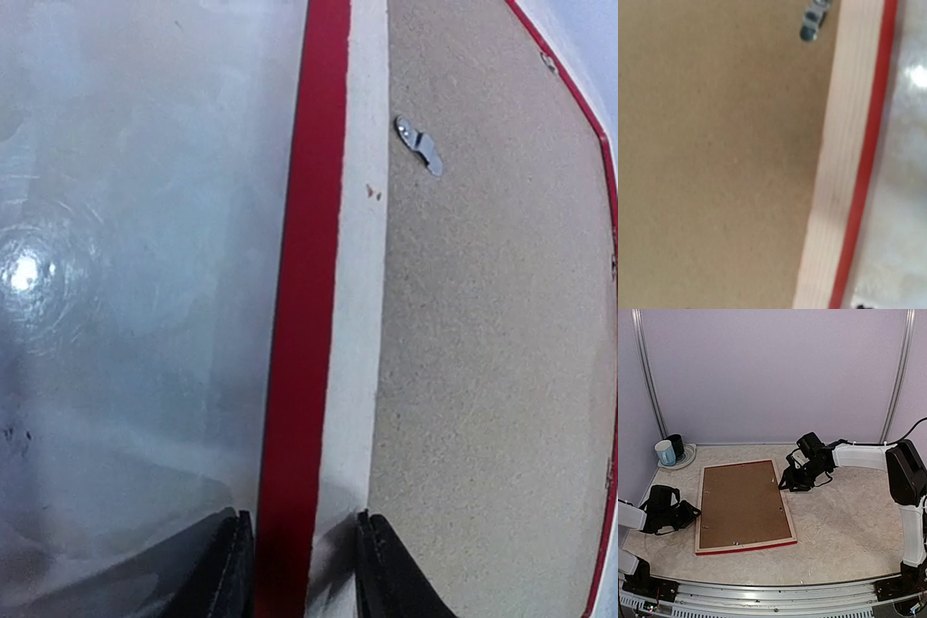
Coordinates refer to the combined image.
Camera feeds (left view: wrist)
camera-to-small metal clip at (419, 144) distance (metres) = 0.143
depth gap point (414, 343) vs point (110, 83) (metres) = 0.049
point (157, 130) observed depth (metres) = 0.090
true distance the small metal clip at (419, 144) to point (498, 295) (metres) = 0.068
